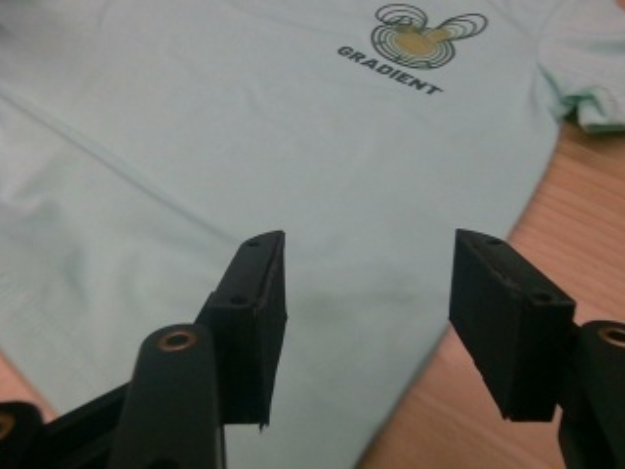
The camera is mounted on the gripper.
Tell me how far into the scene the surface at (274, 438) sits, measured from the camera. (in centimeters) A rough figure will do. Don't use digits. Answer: Fifteen centimetres.
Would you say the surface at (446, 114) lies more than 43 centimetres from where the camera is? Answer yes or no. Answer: No.
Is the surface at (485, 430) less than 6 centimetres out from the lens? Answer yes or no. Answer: No.
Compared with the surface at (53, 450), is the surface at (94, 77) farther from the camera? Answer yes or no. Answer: Yes.
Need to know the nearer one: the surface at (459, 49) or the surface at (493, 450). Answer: The surface at (493, 450).
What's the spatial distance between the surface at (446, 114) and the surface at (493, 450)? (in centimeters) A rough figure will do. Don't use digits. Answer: Seventeen centimetres.
